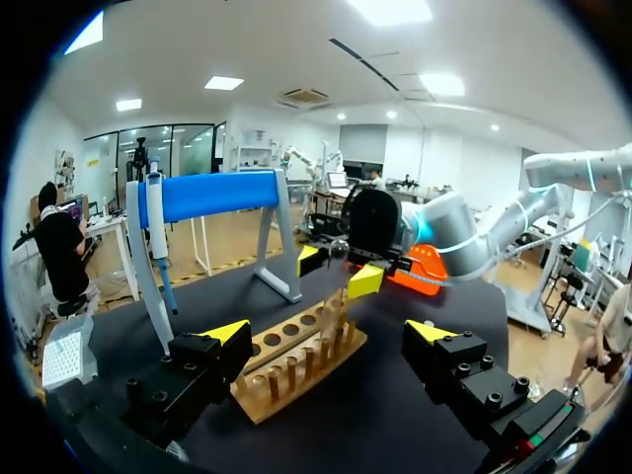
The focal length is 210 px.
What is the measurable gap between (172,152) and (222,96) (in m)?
2.09

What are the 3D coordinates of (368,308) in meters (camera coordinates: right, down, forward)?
(0.094, 0.136, 0.446)

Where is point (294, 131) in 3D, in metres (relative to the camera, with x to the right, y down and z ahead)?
(-0.841, -3.069, 4.924)

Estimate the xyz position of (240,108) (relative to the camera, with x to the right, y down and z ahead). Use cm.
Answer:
(-193.0, -312.8, 365.5)

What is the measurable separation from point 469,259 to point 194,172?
603.2 cm

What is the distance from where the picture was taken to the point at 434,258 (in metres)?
0.59

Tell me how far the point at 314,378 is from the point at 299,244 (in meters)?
2.56

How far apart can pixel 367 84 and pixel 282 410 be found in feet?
12.82

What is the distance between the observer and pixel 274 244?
2.77 meters

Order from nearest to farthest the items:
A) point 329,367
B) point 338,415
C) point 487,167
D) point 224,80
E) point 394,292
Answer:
1. point 338,415
2. point 329,367
3. point 394,292
4. point 224,80
5. point 487,167

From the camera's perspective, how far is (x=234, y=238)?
2822 millimetres

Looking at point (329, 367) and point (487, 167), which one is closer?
point (329, 367)

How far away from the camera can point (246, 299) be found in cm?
43.0

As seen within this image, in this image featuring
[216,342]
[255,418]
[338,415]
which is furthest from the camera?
[338,415]

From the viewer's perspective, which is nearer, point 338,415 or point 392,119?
point 338,415

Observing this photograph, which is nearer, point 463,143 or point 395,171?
point 463,143

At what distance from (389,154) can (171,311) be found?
5.88 m

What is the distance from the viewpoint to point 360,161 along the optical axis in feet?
19.22

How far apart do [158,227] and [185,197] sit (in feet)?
0.23

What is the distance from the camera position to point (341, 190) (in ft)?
7.97

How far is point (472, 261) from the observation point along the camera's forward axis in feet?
1.10

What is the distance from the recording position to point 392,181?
493.4cm

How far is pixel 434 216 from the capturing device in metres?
0.36
